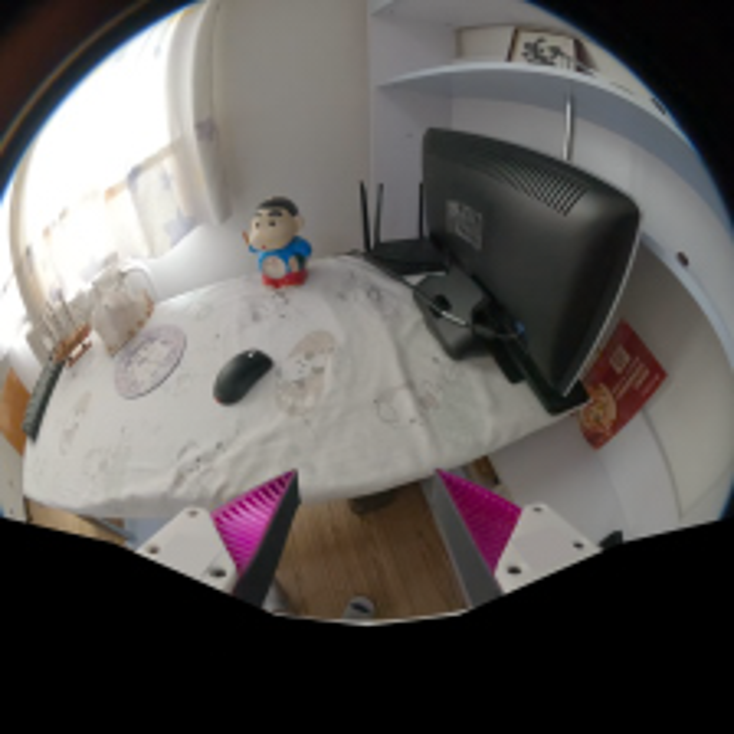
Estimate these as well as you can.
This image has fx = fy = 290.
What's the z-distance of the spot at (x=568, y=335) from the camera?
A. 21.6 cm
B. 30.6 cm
B
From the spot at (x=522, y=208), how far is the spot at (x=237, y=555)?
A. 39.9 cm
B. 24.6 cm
A
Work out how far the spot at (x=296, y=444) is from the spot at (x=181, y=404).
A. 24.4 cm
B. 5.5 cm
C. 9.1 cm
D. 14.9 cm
A
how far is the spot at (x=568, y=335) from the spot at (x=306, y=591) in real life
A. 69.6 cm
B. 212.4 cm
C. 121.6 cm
C
